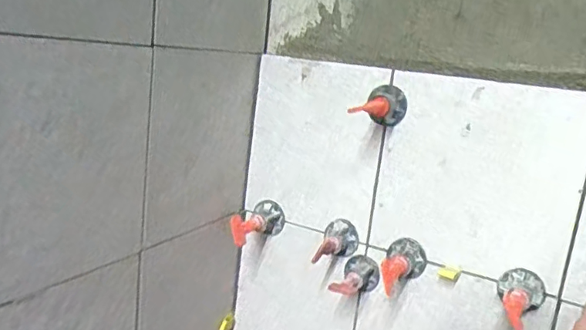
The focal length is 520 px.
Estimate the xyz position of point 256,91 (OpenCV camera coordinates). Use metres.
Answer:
(-0.034, -0.068, 0.481)

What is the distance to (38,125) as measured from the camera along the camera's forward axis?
0.961 ft

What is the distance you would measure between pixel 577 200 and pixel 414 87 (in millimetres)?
143

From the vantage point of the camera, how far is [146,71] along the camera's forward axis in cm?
35.3

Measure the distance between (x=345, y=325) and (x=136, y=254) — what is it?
20.1 centimetres

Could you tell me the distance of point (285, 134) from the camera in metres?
0.476

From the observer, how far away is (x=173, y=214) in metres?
0.408

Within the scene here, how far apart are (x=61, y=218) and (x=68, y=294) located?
0.052 metres

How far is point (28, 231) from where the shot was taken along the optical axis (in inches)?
11.77

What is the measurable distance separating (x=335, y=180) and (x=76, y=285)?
0.223 m

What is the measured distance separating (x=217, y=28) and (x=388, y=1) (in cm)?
14.3

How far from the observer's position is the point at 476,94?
0.392 m

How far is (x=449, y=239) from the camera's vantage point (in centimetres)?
41.7

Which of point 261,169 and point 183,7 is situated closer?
point 183,7

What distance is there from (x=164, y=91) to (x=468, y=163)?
0.772 ft

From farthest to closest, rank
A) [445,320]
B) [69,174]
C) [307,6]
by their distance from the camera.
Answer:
[307,6], [445,320], [69,174]

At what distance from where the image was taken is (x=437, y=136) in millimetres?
410

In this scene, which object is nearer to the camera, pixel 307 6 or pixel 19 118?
pixel 19 118

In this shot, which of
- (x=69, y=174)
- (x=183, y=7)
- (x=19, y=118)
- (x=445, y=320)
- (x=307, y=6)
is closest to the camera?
(x=19, y=118)

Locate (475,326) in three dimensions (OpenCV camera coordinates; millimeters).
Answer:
(145, 128, 414)

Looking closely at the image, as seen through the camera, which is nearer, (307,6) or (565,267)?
(565,267)

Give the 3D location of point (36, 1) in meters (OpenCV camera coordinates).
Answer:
(-0.138, -0.088, 0.280)

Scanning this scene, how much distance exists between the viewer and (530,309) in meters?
0.389
